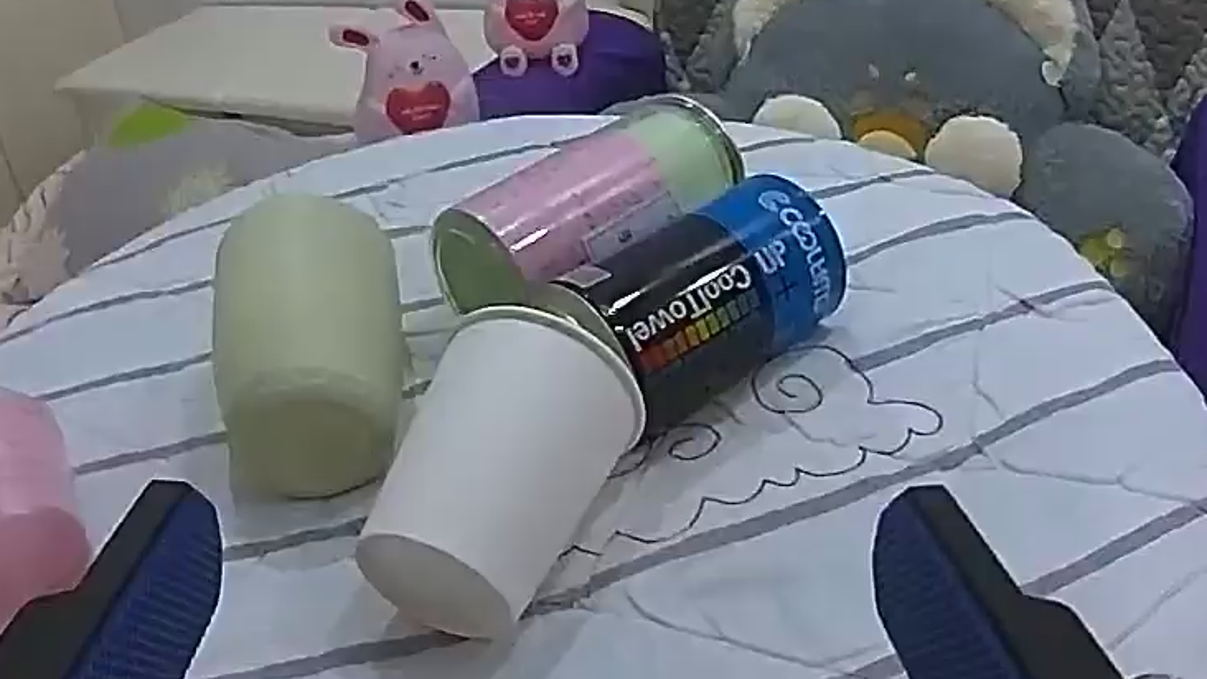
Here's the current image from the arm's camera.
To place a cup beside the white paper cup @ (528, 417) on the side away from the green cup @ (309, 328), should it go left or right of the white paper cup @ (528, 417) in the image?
Right.
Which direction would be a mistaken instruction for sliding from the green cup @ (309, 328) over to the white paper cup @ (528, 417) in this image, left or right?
Left.
